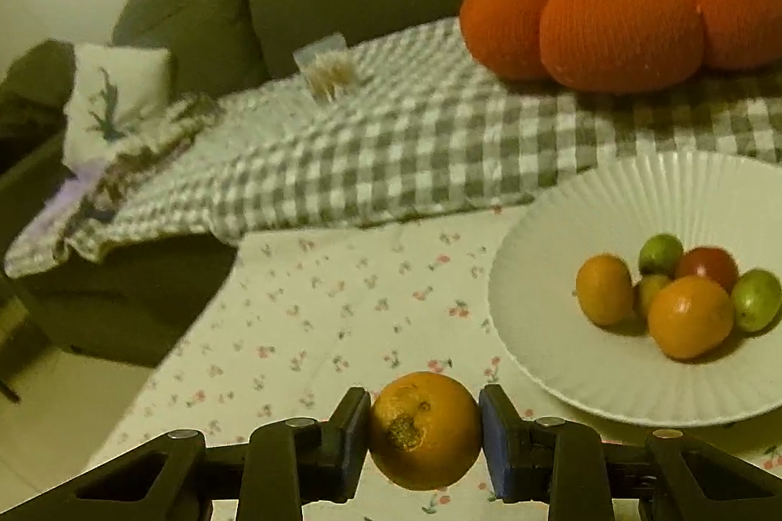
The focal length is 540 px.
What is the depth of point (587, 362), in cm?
25.1
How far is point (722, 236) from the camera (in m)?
0.29
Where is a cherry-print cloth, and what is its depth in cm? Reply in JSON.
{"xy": [316, 313], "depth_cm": 41.9}
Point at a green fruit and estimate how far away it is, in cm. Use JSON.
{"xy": [756, 296], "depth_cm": 22.7}
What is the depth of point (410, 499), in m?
0.26
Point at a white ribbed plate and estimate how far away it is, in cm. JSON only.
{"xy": [768, 215], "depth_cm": 27.6}
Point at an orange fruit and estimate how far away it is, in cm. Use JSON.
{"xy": [424, 420], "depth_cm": 12.1}
